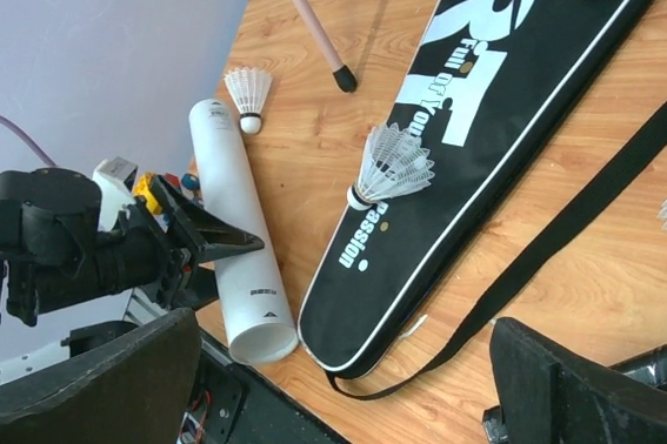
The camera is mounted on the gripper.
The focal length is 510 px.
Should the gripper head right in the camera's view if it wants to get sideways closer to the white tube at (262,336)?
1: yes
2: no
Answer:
2: no
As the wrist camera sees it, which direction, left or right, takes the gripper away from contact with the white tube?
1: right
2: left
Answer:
1: right
